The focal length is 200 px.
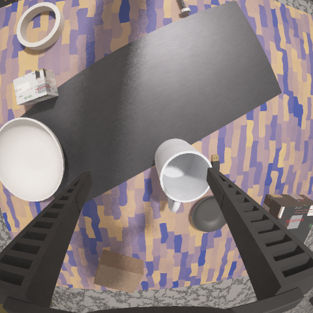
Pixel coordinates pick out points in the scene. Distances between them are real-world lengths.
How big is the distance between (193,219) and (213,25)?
1.245 ft

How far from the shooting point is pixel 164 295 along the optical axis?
147.3cm

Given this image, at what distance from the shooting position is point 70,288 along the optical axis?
139.1 centimetres

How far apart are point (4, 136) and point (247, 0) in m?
0.551

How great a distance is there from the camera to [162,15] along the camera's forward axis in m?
0.303

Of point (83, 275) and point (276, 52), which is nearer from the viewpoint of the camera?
point (276, 52)

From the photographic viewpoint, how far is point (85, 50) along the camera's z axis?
1.011 ft

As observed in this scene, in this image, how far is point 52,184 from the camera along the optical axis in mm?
337

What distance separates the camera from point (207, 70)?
33.5 cm

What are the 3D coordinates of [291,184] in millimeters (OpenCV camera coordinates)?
(326, 67, 412)

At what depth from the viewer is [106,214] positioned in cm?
38.8

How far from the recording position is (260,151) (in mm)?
383

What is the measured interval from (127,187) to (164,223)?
0.364 feet

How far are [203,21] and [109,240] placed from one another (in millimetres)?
480

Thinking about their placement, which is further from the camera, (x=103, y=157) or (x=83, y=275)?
(x=83, y=275)

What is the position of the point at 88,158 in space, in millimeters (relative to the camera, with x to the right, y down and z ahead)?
(-125, 3, 356)
